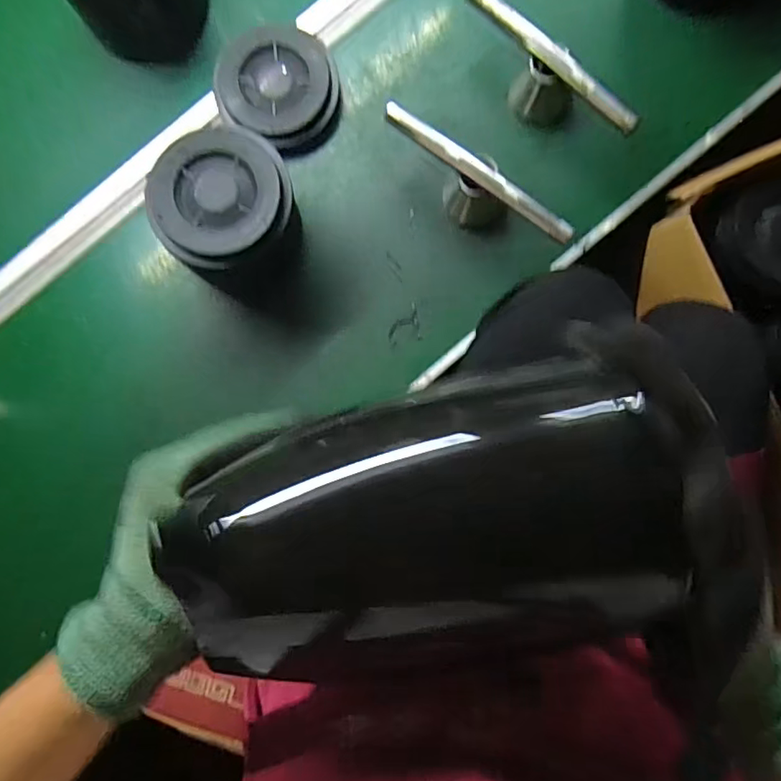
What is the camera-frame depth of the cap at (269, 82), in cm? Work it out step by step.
Edge pixels: (283, 25), (283, 155)
Real size across the line of sight ≈ 13.1 cm
Apparent size = 155 - 25 = 130 px
Focal length ≈ 570 px
Distance from the camera = focal length × real size / apparent size = 570 × 13.1 / 130 = 57.4 cm
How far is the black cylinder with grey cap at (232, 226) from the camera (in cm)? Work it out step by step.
Edge pixels: (244, 128), (245, 304)
Real size across the line of sight ≈ 16.4 cm
Apparent size = √((245 - 244)² + (304 - 128)²) = 176 px
Distance from the camera = focal length × real size / apparent size = 570 × 16.4 / 176 = 53.1 cm
